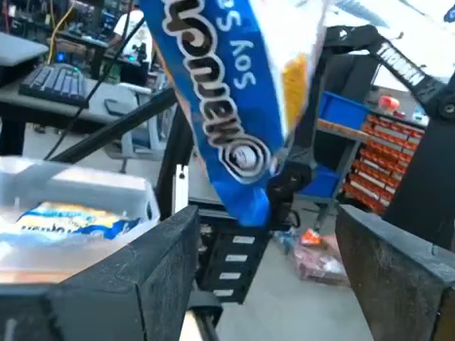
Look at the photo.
| Vertical direction from the gripper axis to the blue packet located at (205,18) in wrist view | up |
| L/R of the blue packet located at (205,18) w.r.t. gripper | left |
